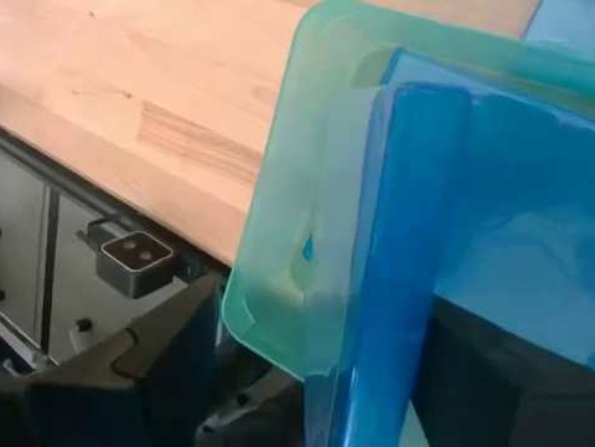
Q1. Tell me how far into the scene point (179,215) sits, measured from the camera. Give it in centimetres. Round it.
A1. 33 cm

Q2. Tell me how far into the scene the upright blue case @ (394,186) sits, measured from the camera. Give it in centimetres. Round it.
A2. 8 cm

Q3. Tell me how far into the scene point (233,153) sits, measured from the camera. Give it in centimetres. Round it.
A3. 29 cm

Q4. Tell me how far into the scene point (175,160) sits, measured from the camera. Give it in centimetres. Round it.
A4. 31 cm

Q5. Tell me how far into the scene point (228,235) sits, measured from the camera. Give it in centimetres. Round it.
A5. 31 cm

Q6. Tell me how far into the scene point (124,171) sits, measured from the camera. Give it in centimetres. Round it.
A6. 34 cm

